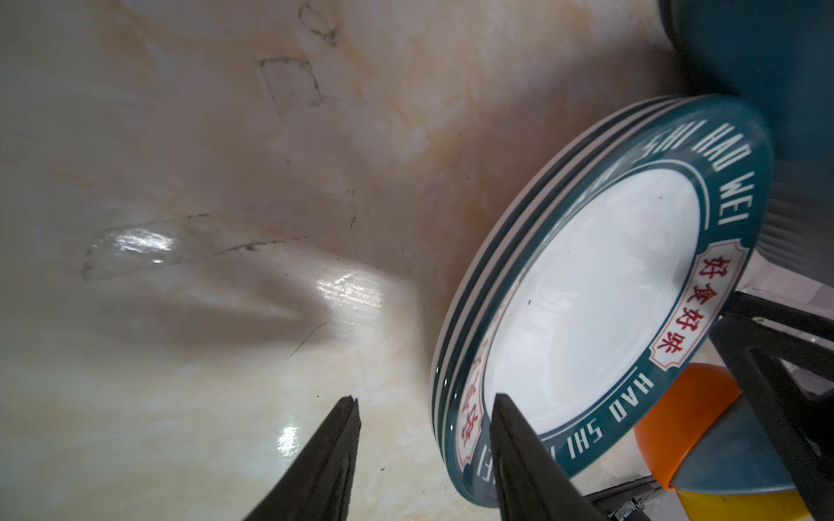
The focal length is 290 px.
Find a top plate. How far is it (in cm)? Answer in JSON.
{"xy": [618, 261], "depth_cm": 14.3}
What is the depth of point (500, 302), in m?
0.086
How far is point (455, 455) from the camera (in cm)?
10.9
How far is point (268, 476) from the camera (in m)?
0.125
